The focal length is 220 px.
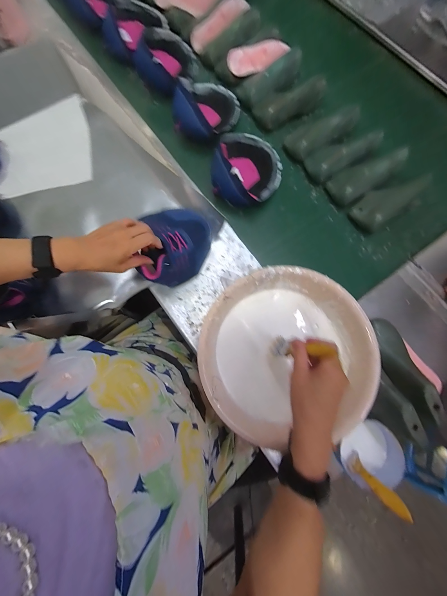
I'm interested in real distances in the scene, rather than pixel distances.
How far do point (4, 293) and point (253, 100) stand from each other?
2.729 feet

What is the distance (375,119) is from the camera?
66.6 cm

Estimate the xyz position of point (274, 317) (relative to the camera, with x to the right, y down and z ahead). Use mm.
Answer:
(111, 43, 489)

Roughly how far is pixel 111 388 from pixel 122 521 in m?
0.112

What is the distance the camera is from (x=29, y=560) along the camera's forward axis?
138 mm

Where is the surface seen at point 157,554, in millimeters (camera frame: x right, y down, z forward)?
(-53, 206, 179)

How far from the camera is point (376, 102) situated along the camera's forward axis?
67.8cm

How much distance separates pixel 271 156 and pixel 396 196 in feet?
1.136

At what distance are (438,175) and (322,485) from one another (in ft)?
2.768

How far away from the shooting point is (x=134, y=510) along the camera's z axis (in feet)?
0.608

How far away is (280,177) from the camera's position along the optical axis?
636 millimetres

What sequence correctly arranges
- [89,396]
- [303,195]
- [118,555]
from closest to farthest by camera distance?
[118,555], [89,396], [303,195]

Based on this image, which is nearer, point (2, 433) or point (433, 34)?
point (2, 433)

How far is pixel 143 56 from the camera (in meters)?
0.679

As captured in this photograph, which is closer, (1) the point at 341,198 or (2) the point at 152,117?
(1) the point at 341,198

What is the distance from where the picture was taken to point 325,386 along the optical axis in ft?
0.915

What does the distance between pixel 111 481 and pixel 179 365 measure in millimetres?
266

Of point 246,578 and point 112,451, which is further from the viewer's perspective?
point 246,578

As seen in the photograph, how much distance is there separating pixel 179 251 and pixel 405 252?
0.564 m

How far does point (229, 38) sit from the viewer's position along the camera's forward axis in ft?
2.310

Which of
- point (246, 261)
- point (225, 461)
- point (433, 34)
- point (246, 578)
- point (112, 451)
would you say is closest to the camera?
point (112, 451)

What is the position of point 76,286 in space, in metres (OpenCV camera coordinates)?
(-0.345, -0.028, 0.525)

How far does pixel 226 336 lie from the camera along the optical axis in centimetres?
50.3
